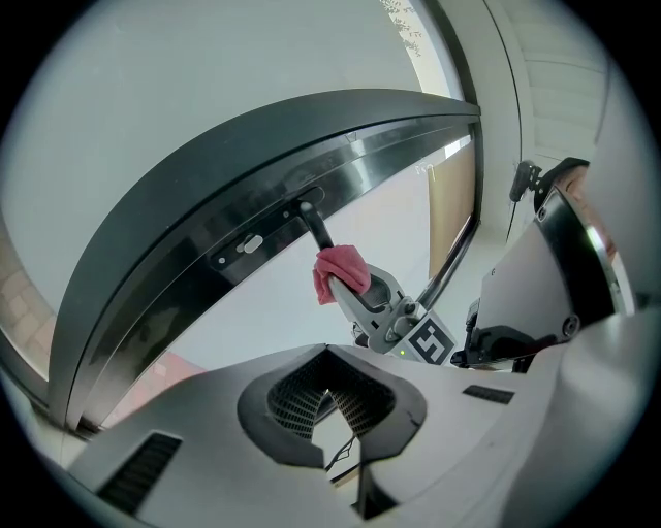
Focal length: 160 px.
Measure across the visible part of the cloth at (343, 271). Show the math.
True size ≈ 8.0 cm
Endpoints: (313, 279), (366, 266)
Size in the image = √((366 - 313)² + (279 - 266)²) = 55 px
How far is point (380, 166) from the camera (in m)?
0.28
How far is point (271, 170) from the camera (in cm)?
16.2
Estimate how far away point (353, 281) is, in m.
0.21
